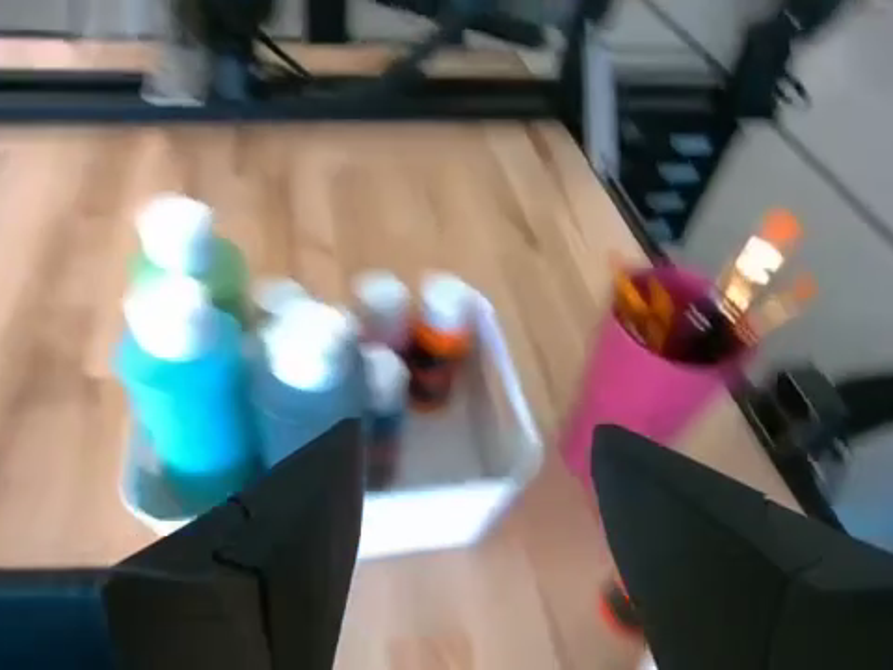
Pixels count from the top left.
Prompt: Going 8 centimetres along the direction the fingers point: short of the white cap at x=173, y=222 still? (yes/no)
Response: Yes

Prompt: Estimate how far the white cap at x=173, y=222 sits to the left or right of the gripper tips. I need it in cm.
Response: 11.7 centimetres left to line up with the white cap at x=173, y=222.

